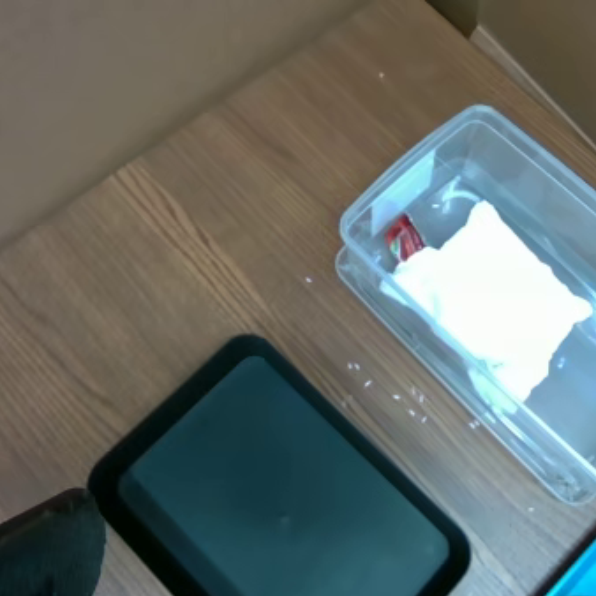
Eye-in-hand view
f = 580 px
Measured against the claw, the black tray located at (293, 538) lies left.
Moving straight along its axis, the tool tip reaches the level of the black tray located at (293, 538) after 0.278m.
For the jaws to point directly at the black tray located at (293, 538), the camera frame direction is down.
